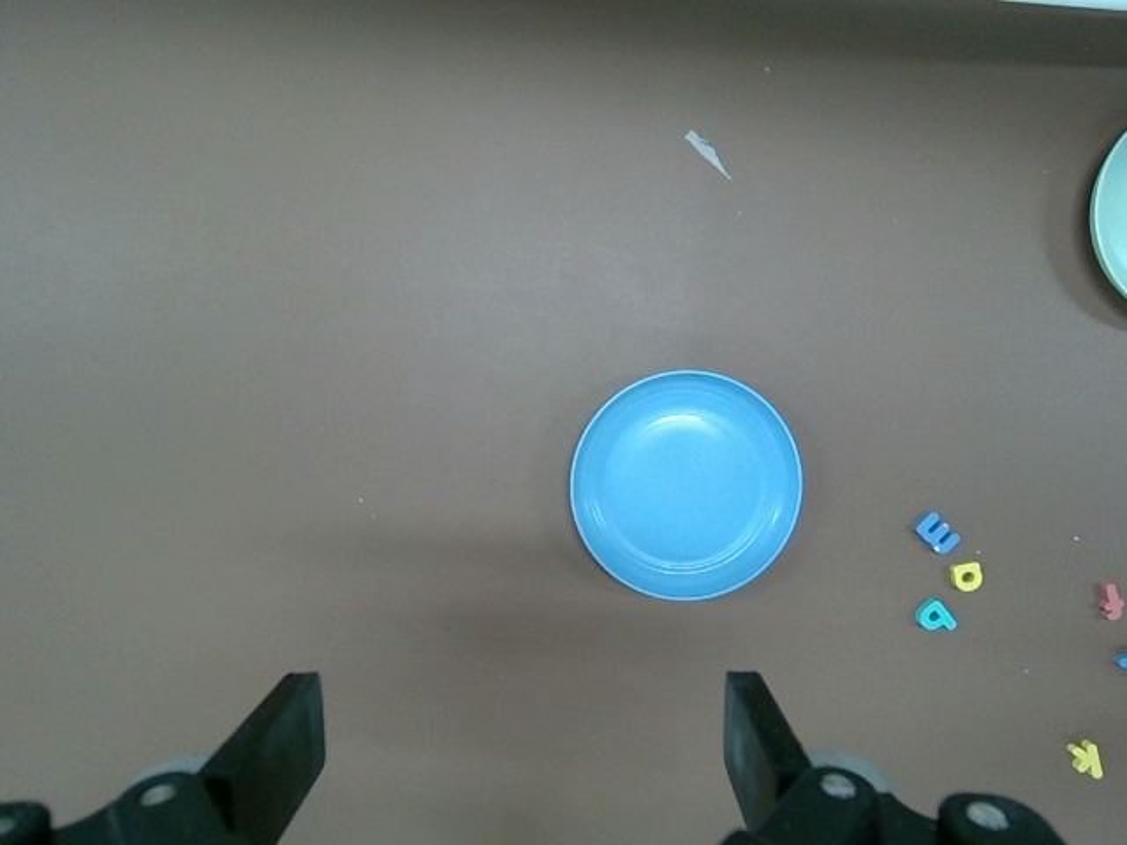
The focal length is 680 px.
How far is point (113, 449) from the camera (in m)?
0.602
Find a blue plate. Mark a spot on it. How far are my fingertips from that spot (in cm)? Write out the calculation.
Where the fingertips would meet: at (526, 688), depth ≈ 16.4 cm
Blue plate: at (687, 467), depth ≈ 59.6 cm
Forward = object depth - fingertip depth = 59.6 - 16.4 = 43.2 cm
Right of the fingertips ≈ 11.4 cm
Down from the fingertips ≈ -3.0 cm
Straight-line distance = √(forward² + right² + down²) = √(43.2² + 11.4² + (-3.0)²) = 44.8 cm
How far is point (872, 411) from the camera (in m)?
0.602
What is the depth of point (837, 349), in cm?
60.0
